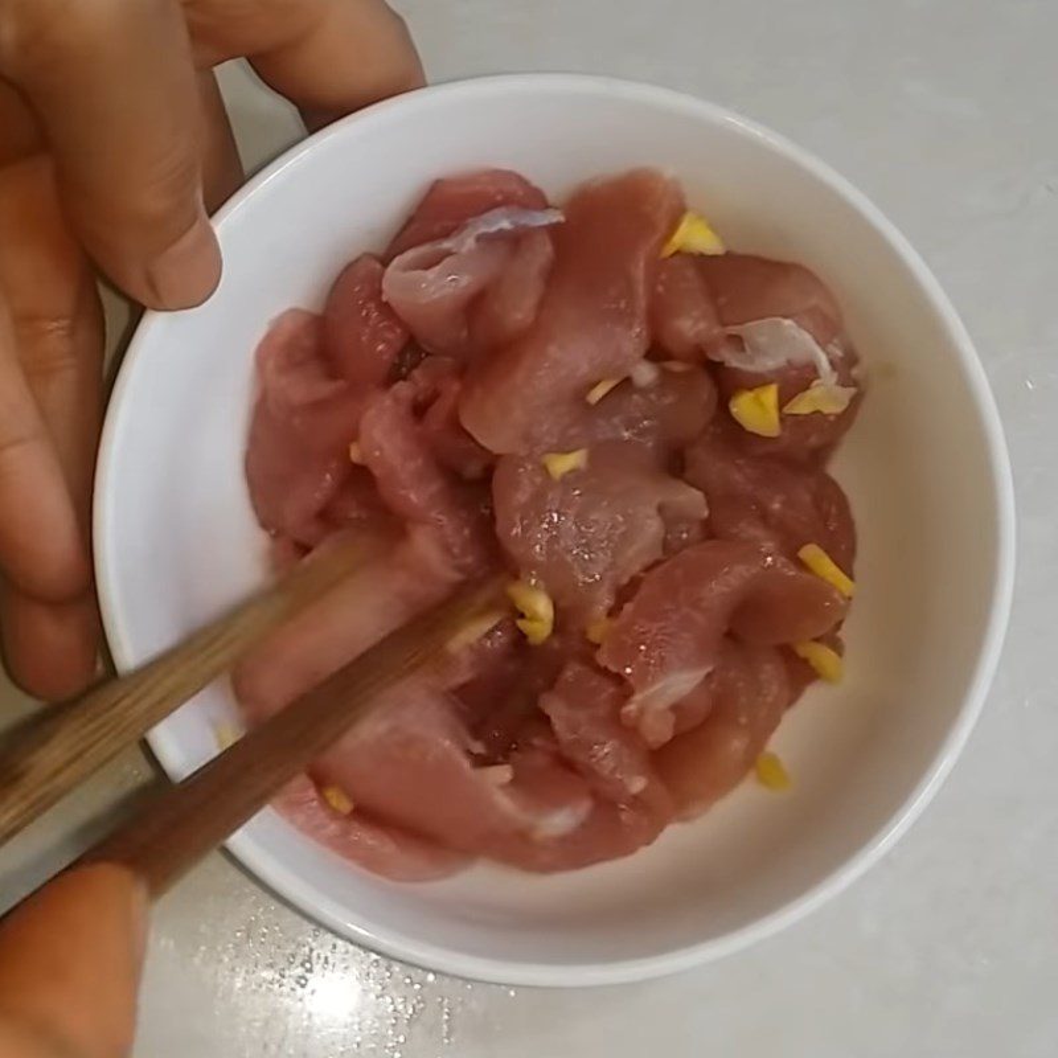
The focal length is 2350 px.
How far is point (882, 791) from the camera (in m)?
0.324
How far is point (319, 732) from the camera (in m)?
0.308
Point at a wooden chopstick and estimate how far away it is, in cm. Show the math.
Pixel: (279, 749)
Endpoints: (85, 860), (501, 582)
Span in the image = sqrt((501 - 85)^2 + (860 - 582)^2) = 500 px
Physical span: about 6.4 cm
Depth = focal length * physical span / span in the image = 2350 * 6.4 / 500 = 30.1 cm
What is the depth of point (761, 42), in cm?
37.9
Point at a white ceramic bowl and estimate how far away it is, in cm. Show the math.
Pixel: (882, 472)
Endpoints: (221, 241), (935, 783)
Span in the image = sqrt((935 - 221)^2 + (783 - 241)^2) = 896 px
Physical span: about 12.6 cm
Depth = focal length * physical span / span in the image = 2350 * 12.6 / 896 = 33.0 cm
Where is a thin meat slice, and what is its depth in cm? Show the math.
Pixel: (577, 314)
Endpoints: (497, 451), (661, 176)
Span in the image = sqrt((661 - 497)^2 + (451 - 176)^2) = 320 px
Physical span: about 4.5 cm
Depth = focal length * physical span / span in the image = 2350 * 4.5 / 320 = 33.0 cm
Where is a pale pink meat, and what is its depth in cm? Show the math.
Pixel: (593, 540)
Endpoints: (492, 857), (603, 180)
Span in the image = sqrt((603 - 492)^2 + (857 - 180)^2) = 686 px
Physical span: about 9.8 cm
Depth = focal length * physical span / span in the image = 2350 * 9.8 / 686 = 33.6 cm
